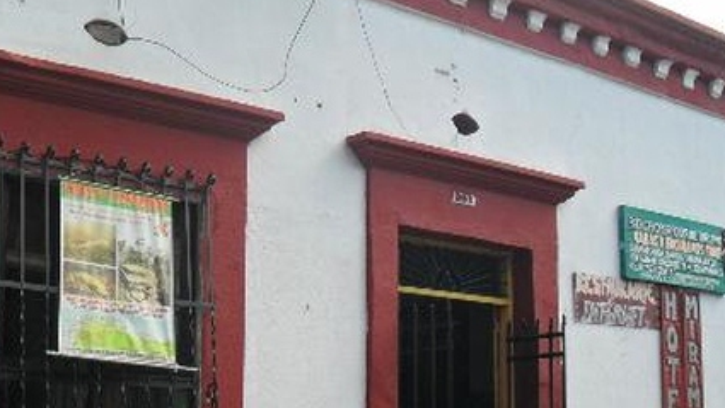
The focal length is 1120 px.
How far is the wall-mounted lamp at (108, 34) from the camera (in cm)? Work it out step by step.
Opposite edges: (85, 22), (127, 42)
True size ≈ 23.6 cm
Apparent size = √((127 - 85)² + (42 - 22)²) = 47 px
Depth = focal length × true size / apparent size = 1120 × 23.6 / 47 = 562.4 cm
